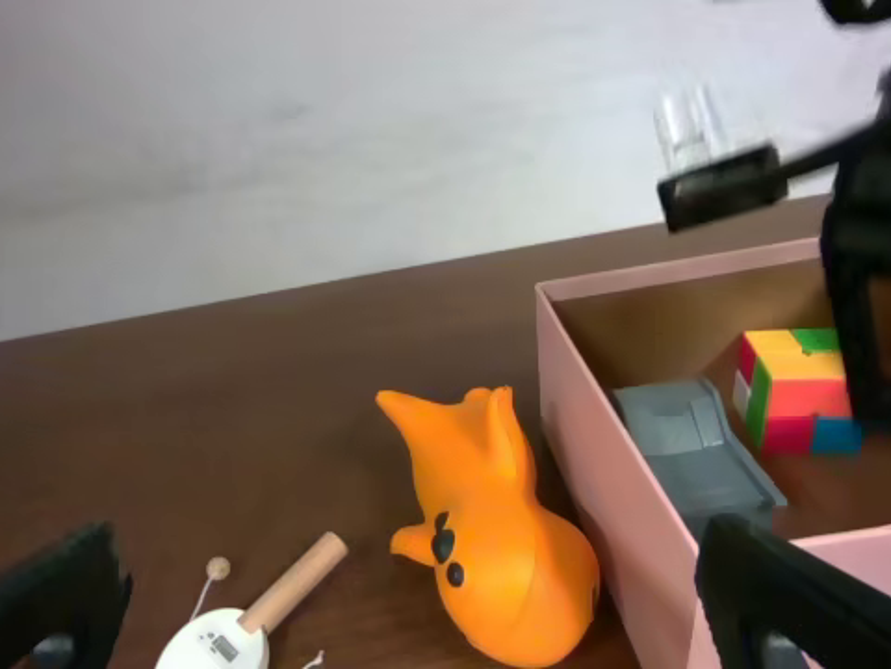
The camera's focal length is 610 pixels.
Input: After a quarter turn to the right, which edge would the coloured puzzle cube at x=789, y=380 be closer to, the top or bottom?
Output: Bottom.
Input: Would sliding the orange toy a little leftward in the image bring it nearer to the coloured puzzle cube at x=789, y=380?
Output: No.
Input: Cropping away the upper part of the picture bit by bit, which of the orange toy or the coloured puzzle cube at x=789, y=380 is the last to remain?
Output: The orange toy.
